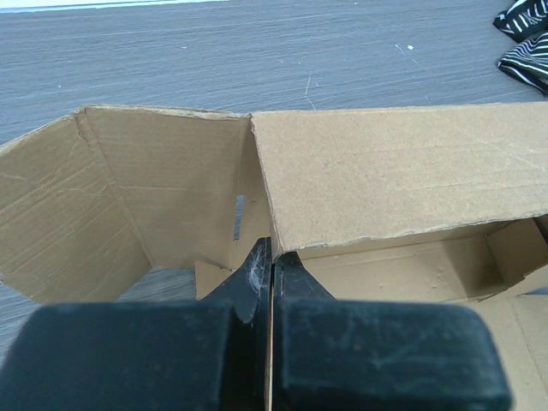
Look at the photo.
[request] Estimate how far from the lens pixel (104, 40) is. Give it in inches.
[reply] 14.0 inches
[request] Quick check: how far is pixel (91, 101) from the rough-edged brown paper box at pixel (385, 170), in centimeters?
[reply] 31.0 centimeters
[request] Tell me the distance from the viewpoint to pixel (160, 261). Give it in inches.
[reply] 10.3 inches
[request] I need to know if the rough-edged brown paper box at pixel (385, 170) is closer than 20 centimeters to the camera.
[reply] Yes
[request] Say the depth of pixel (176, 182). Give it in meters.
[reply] 0.173 meters
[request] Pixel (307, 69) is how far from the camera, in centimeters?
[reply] 38.8 centimeters
